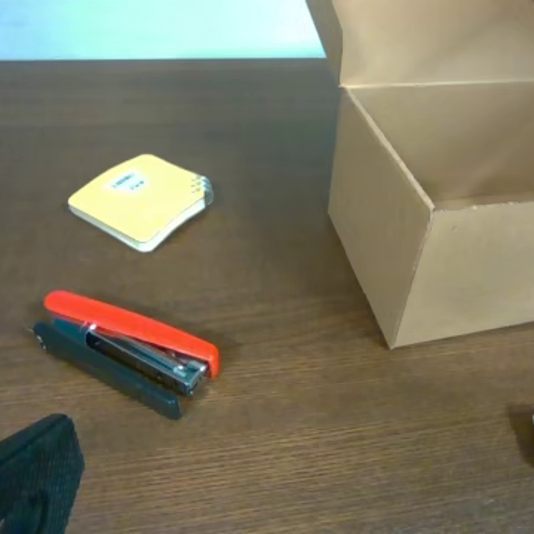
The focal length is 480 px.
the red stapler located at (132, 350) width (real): 37 mm
